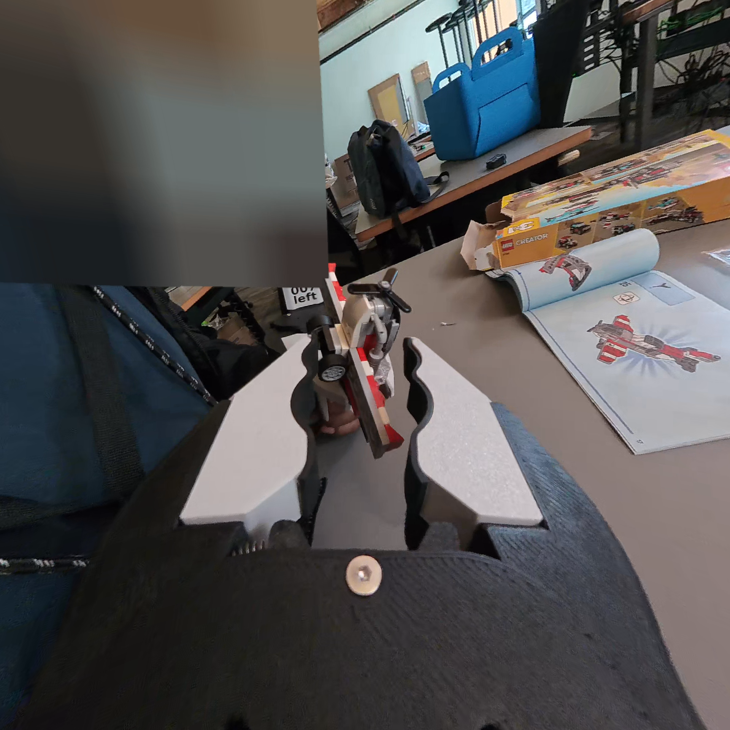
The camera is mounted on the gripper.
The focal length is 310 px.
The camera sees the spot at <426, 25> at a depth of 476.0 cm.
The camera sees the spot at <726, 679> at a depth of 12.4 cm.
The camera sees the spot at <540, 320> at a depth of 32.6 cm.
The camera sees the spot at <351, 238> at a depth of 143.2 cm.
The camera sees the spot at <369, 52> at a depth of 487.7 cm.
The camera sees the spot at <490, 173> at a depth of 94.6 cm.
